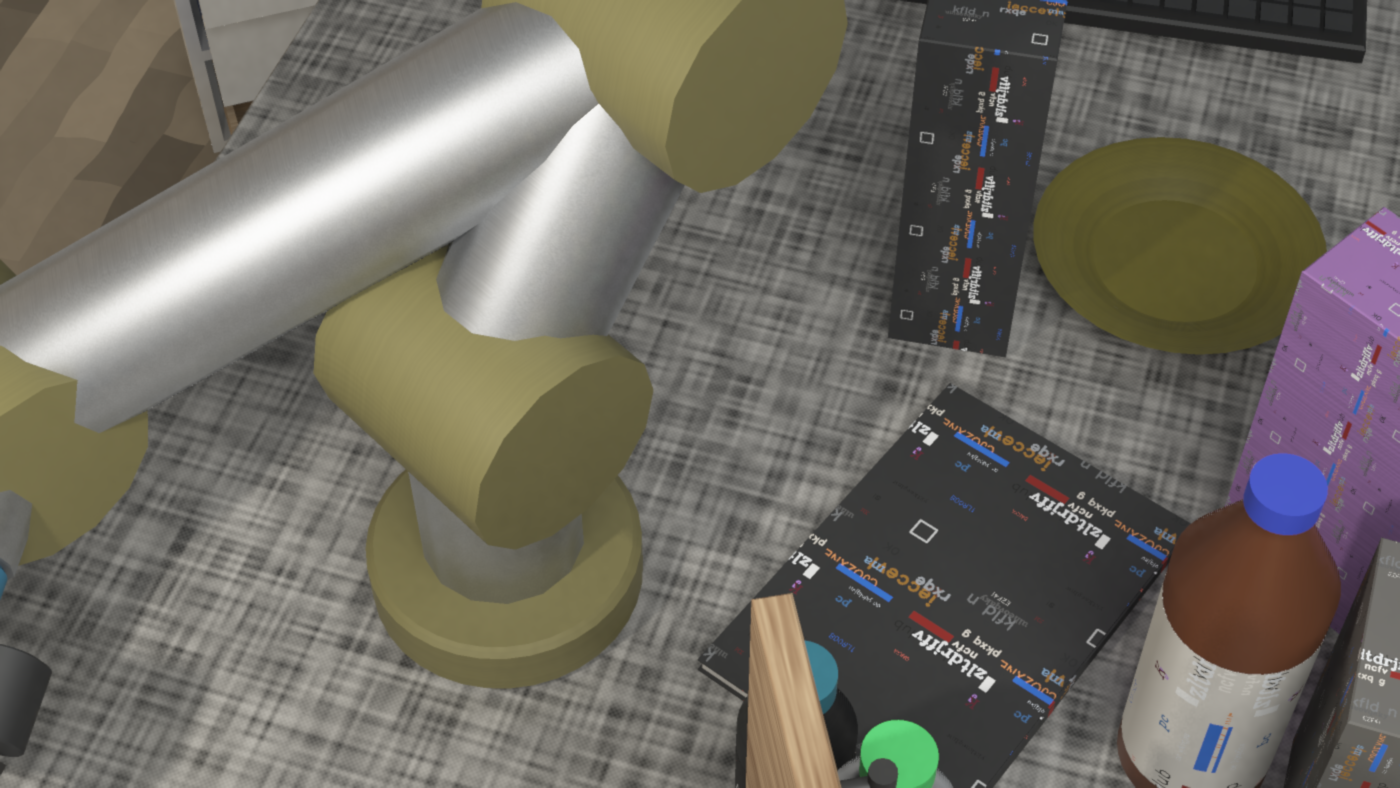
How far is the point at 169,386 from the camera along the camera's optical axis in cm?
92.3

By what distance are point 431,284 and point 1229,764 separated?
0.41 metres

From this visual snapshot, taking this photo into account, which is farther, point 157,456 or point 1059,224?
point 1059,224

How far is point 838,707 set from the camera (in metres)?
0.89

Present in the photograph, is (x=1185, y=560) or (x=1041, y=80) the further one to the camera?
(x=1041, y=80)

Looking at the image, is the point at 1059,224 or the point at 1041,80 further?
the point at 1059,224

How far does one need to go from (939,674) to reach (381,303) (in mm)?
320

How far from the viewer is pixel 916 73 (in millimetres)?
1008

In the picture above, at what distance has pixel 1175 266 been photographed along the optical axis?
3.899 feet

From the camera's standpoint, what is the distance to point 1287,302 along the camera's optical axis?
115.8 cm

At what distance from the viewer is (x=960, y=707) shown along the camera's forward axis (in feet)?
3.32

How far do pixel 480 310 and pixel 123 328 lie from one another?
14.9 centimetres

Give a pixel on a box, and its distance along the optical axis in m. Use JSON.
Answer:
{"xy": [972, 169], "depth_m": 1.049}

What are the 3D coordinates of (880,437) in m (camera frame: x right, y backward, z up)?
(0.094, -1.121, -0.023)

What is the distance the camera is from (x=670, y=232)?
47.64 inches

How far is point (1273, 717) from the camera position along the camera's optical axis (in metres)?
0.92

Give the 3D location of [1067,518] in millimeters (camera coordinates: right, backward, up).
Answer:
(183, -1078, -62)

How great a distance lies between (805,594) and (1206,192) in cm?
35.6
